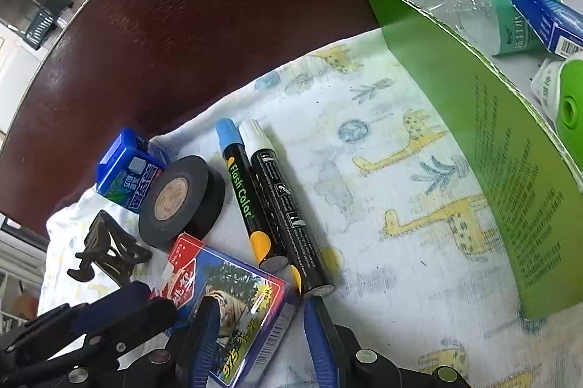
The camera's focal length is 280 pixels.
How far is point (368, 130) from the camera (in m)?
0.15
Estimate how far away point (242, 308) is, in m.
0.12
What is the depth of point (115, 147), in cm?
22.0
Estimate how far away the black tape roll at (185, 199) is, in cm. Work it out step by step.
Actual span ~ 6.7 cm
Edges: (154, 246), (208, 166)
Span in the image = sqrt((208 - 154)**2 + (246 - 166)**2) = 97 px
Depth = focal length * actual span / span in the image = 280 * 6.7 / 97 = 19.3 cm
